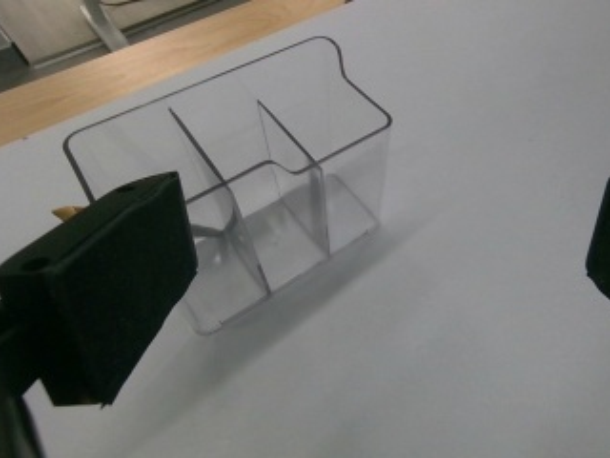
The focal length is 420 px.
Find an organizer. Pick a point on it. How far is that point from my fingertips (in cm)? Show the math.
Where the fingertips would meet: at (386, 211), depth: about 10.8 cm
Organizer: at (271, 134), depth: about 21.6 cm
Forward = object depth - fingertip depth = 21.6 - 10.8 = 10.8 cm
Right of the fingertips: about -5.5 cm
Down from the fingertips: about -4.5 cm
Straight-line distance = sqrt(forward^2 + right^2 + down^2) = sqrt(10.8^2 + (-5.5)^2 + (-4.5)^2) = 12.9 cm
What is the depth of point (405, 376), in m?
0.213
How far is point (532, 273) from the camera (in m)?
0.249
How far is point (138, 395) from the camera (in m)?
0.204
